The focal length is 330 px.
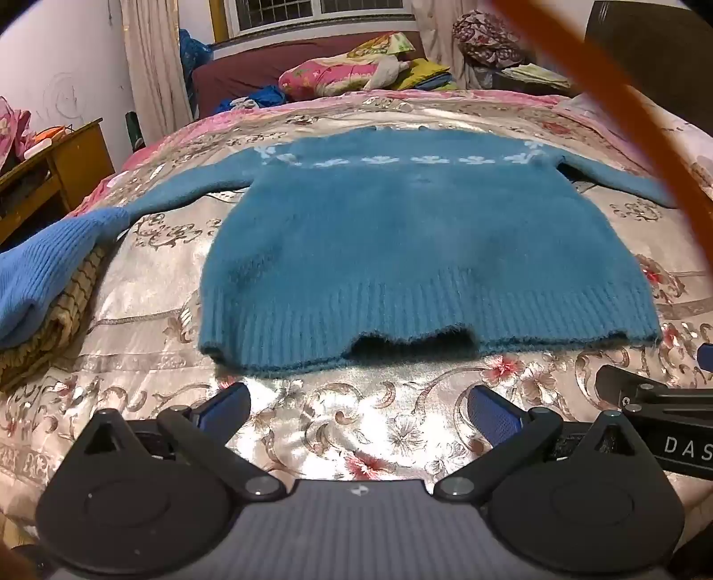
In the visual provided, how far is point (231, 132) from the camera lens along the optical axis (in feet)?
2.634

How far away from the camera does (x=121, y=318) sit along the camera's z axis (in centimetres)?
25.9

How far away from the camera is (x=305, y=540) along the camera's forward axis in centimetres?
4.6

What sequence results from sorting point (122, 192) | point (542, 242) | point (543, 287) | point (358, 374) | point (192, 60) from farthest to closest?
point (192, 60) → point (122, 192) → point (542, 242) → point (543, 287) → point (358, 374)

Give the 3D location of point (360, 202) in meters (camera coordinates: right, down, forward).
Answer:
(0.001, -0.109, 0.323)

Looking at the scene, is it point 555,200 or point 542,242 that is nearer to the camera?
point 542,242

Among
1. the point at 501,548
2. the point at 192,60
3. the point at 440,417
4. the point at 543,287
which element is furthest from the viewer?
the point at 192,60

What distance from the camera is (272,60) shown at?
5.456ft

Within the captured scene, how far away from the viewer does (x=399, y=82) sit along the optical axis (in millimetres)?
1501

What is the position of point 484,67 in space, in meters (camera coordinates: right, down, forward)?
(0.770, -1.500, 1.538)

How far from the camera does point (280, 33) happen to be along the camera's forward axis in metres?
1.646

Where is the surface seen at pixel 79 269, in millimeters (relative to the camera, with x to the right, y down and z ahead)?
(-314, -48, 275)

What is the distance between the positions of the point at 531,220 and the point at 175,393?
1.124ft

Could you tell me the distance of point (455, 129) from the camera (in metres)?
0.599

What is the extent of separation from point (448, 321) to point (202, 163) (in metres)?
0.594

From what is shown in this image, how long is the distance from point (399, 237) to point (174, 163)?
0.679 metres

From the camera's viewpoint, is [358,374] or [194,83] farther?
[194,83]

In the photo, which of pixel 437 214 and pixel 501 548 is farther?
pixel 437 214

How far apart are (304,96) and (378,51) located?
0.532m

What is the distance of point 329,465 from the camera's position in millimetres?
164

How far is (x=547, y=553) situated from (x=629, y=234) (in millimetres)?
407

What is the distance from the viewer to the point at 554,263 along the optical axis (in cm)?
24.7

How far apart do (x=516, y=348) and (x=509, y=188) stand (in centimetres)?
23.2
